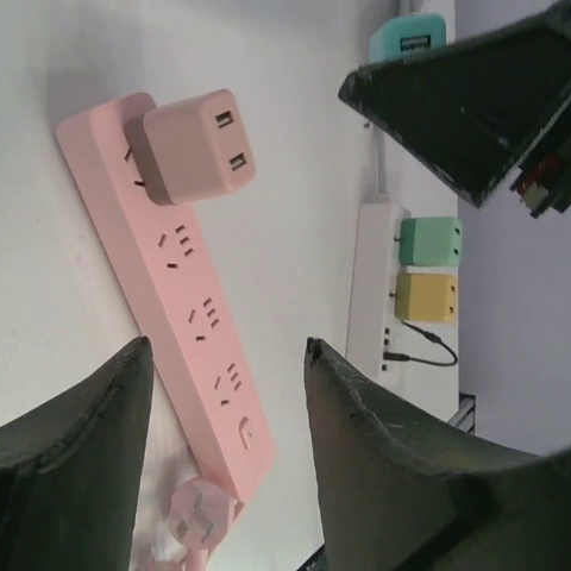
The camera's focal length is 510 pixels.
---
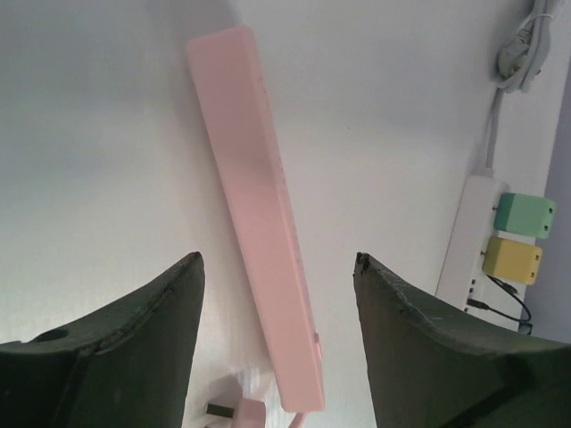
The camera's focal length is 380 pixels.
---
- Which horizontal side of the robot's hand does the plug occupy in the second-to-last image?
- Left
